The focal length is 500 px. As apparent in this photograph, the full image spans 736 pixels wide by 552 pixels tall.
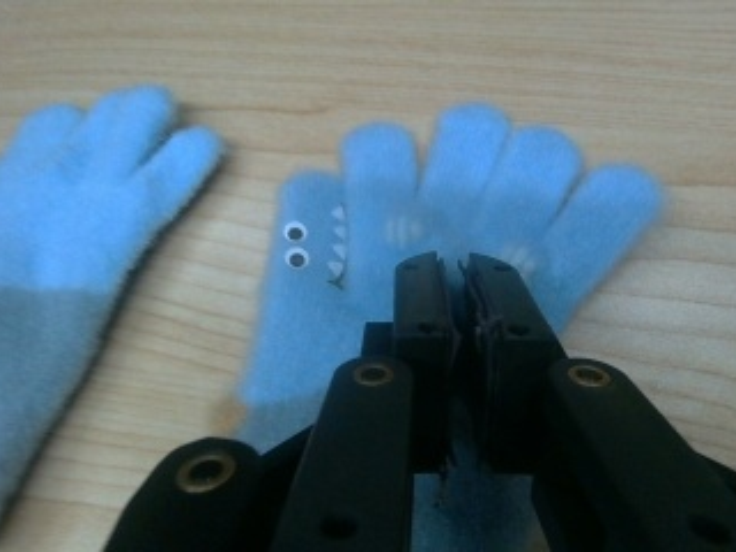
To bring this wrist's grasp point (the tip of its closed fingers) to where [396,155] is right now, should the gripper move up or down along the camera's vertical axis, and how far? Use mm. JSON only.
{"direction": "up", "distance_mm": 37}

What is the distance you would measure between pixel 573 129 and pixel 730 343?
0.067 metres

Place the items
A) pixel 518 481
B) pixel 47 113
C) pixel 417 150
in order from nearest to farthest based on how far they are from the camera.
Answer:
1. pixel 518 481
2. pixel 417 150
3. pixel 47 113

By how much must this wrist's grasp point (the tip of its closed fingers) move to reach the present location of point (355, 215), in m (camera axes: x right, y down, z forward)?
(-0.019, -0.022, -0.001)

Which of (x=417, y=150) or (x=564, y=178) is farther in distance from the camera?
(x=417, y=150)

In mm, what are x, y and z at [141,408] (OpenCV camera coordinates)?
(-54, 32, 123)

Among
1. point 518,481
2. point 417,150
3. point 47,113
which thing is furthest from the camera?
point 47,113

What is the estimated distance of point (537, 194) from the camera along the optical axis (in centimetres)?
10.7

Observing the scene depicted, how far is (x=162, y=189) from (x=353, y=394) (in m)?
0.096

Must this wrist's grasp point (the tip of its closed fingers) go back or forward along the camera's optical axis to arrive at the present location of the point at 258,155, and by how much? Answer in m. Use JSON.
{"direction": "forward", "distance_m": 0.038}

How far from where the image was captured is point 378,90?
0.498ft

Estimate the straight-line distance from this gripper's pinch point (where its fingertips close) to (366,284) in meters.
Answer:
0.020

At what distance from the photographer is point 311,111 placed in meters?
0.153

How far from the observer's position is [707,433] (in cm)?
9.9

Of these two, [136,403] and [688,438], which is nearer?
[688,438]

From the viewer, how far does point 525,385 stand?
0.074m

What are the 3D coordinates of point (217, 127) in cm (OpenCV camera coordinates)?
(-4.6, -4.6, 15.7)

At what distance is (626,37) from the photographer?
145 millimetres

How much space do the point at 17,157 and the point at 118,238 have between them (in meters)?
0.053

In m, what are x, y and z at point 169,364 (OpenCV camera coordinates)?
(-0.049, 0.022, 0.126)

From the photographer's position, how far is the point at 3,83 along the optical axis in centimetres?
18.3

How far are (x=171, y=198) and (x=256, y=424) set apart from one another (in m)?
0.072

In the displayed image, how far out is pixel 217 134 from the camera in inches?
6.12

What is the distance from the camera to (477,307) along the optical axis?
3.35 inches

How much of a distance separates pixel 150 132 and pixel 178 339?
6.3 centimetres

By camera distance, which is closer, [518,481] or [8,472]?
[518,481]

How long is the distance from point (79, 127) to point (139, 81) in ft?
0.091
